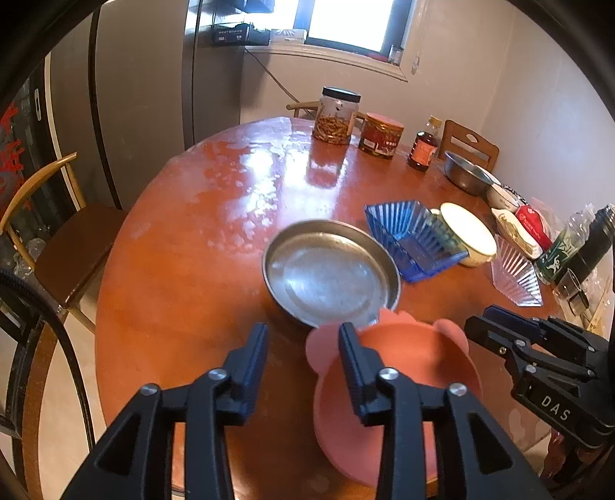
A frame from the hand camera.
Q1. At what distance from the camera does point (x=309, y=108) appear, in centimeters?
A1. approximately 104.2 cm

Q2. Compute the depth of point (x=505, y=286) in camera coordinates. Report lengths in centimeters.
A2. approximately 26.7 cm

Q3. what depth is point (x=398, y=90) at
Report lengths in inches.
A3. approximately 38.8 in

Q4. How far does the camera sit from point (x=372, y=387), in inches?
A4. approximately 2.9 in

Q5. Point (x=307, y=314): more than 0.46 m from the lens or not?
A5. no

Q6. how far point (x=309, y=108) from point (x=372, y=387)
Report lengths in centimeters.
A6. approximately 131.8 cm

